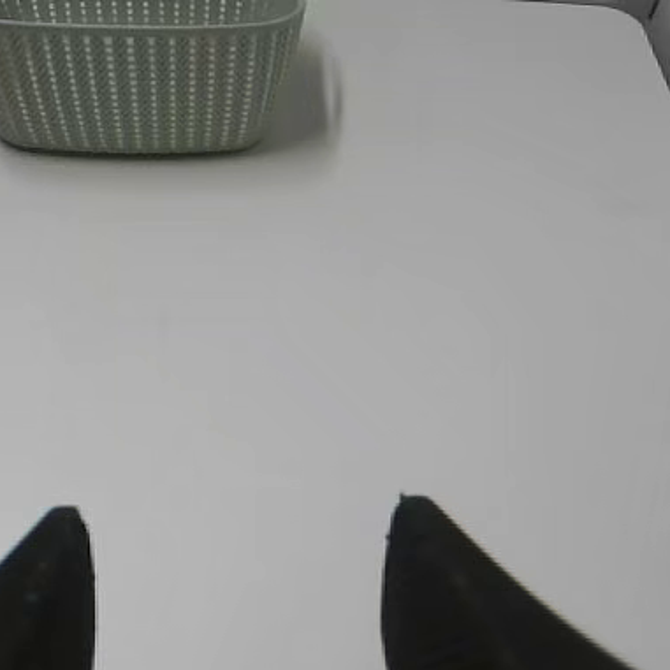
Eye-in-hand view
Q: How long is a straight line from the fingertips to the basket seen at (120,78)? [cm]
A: 41.5 centimeters
